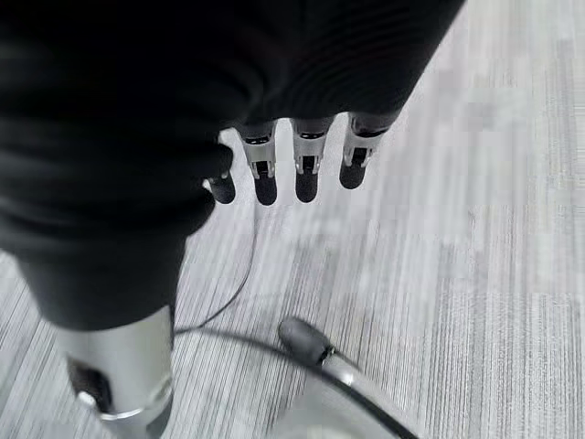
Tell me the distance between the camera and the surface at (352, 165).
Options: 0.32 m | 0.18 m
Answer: 0.18 m
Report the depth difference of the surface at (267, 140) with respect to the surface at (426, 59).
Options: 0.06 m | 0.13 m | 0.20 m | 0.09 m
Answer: 0.06 m
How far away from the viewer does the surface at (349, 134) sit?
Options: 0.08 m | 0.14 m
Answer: 0.14 m
